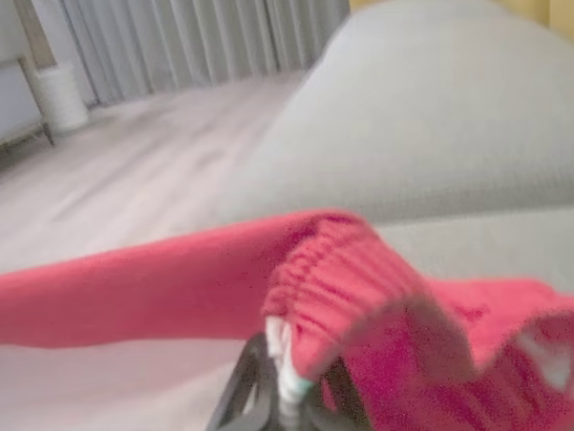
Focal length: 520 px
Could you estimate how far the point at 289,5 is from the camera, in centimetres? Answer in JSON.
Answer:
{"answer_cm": 358.4}
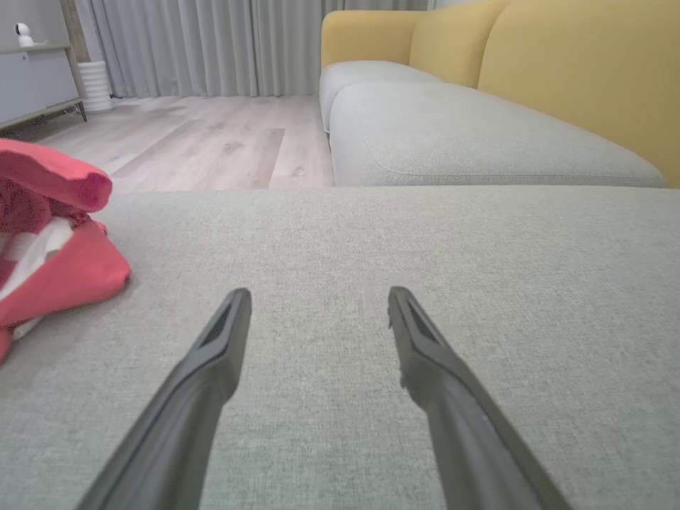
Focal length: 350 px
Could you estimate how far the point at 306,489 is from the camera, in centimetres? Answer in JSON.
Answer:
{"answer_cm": 13.6}
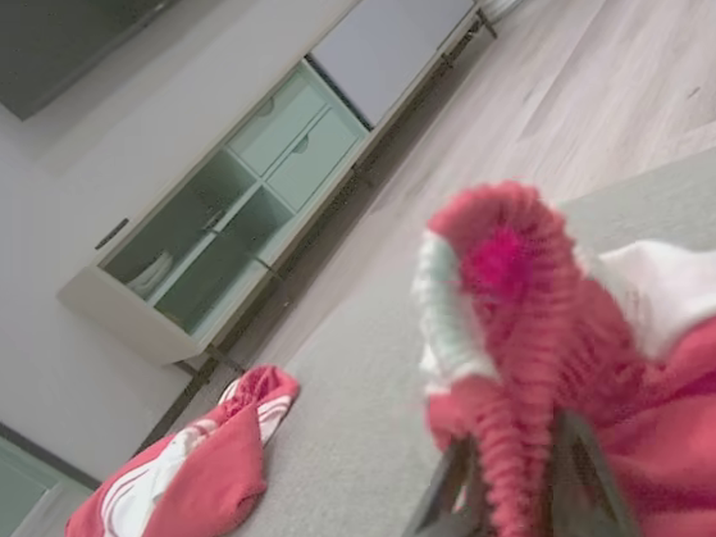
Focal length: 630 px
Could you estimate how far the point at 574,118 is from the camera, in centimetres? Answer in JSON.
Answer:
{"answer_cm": 157.3}
